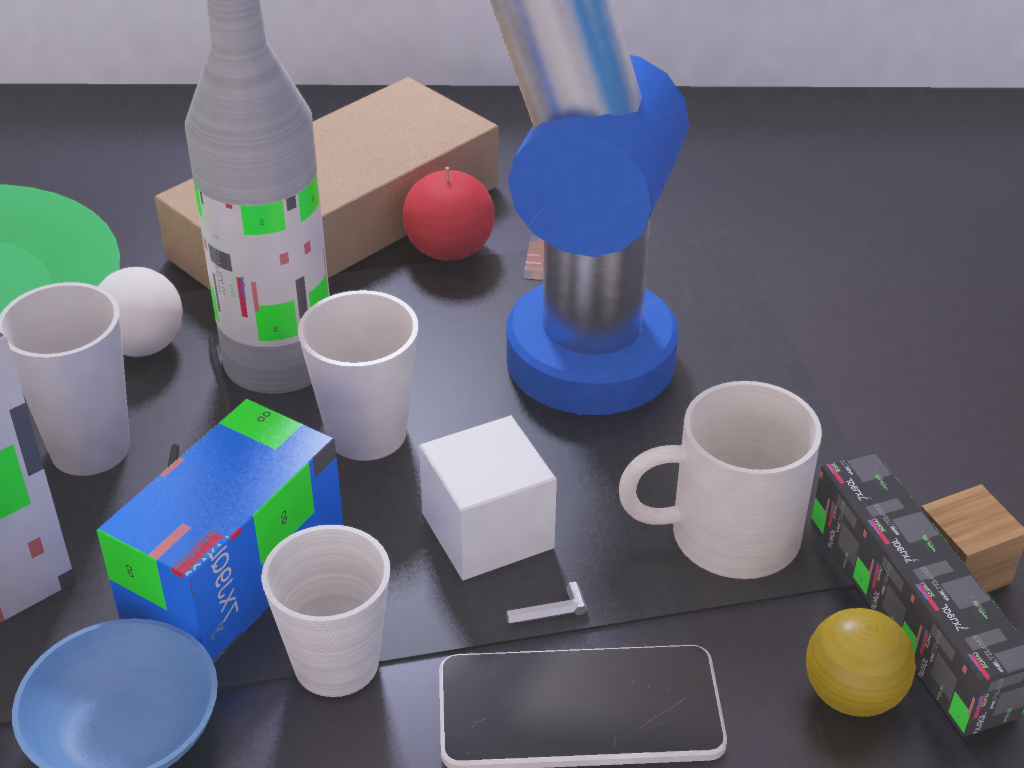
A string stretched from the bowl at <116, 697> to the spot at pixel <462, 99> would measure 65.6 centimeters.
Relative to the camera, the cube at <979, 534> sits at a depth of 84.7 centimeters.
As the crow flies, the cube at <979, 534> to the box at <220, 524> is 42.1 centimeters.
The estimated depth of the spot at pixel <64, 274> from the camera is 108.4 centimeters.
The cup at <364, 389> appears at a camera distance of 90.1 centimeters.
